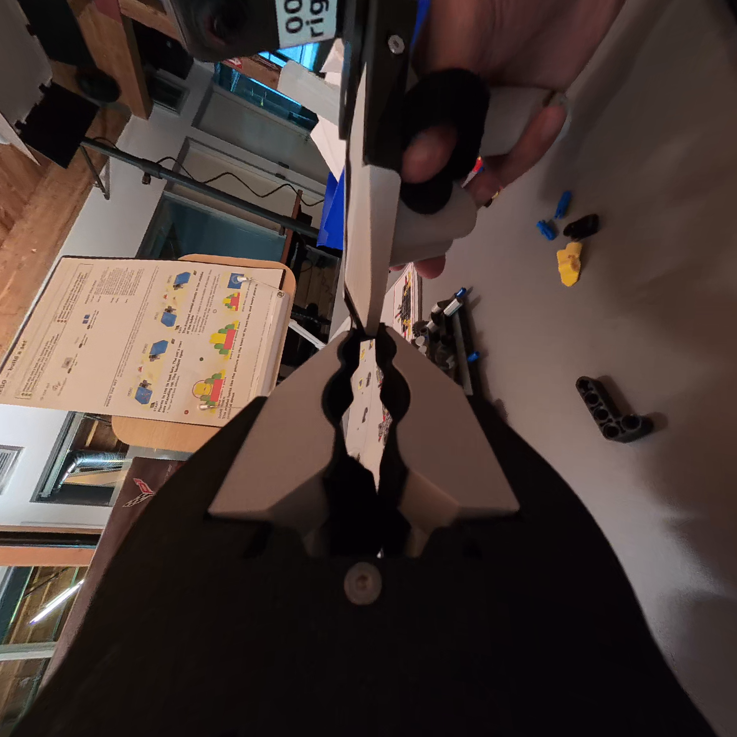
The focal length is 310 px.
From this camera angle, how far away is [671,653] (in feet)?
0.337

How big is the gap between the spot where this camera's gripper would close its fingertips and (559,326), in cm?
10.6

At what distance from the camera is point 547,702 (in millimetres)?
39

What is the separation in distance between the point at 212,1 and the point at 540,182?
0.200 m

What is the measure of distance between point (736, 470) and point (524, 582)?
0.104 metres

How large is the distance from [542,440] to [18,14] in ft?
3.339

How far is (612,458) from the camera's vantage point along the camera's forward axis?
5.17 inches

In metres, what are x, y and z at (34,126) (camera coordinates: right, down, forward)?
(-0.636, -0.462, 0.589)

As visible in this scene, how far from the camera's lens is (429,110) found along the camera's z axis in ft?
0.381

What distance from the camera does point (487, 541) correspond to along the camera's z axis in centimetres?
5.9

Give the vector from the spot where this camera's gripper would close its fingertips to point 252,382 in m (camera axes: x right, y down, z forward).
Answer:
(-0.183, 0.037, 0.333)

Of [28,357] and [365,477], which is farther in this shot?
[28,357]

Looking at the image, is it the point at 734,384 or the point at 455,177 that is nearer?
the point at 734,384

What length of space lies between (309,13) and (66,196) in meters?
5.016

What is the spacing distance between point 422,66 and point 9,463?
4393mm

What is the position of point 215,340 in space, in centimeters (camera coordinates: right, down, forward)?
(-25.2, -4.6, 51.0)

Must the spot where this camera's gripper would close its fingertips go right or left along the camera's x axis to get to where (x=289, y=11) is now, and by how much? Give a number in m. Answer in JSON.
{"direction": "left", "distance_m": 0.037}

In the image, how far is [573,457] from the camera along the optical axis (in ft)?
0.482

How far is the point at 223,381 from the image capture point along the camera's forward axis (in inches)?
19.22

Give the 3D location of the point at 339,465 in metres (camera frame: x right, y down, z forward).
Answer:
(-0.007, 0.024, 0.075)

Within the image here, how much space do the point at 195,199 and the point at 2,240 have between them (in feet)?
6.492

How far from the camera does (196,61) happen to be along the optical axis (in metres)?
4.477

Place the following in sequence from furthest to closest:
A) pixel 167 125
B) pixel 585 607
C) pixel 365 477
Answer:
pixel 167 125 → pixel 365 477 → pixel 585 607

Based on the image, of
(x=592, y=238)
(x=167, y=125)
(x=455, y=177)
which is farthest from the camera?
(x=167, y=125)

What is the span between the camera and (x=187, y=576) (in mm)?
54

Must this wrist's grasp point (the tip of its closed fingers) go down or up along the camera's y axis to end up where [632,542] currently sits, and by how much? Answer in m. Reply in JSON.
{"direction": "down", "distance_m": 0.082}

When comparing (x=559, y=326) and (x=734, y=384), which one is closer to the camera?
(x=734, y=384)
